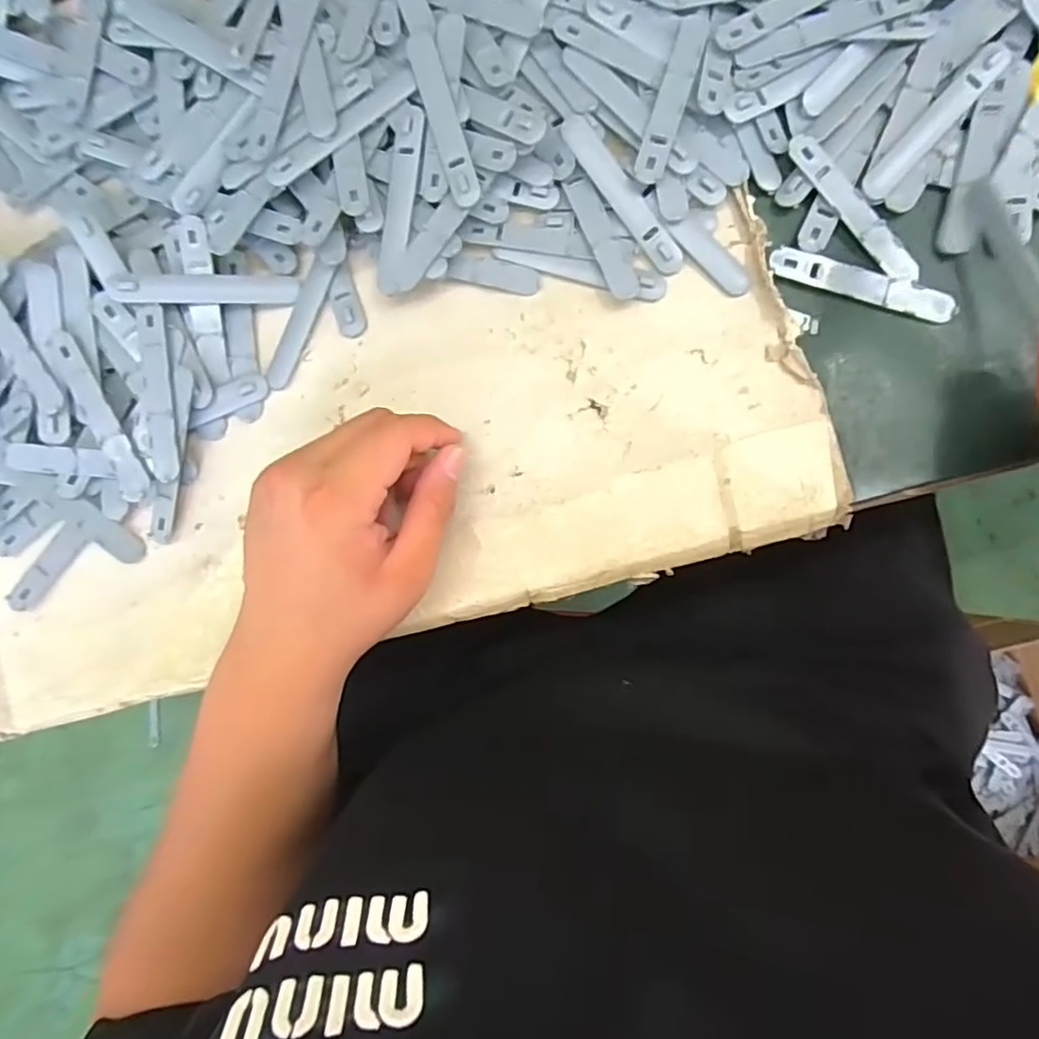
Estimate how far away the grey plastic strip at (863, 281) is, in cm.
31.2
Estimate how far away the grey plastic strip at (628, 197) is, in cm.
31.9
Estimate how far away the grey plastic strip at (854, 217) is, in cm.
31.2
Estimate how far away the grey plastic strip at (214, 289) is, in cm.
32.8
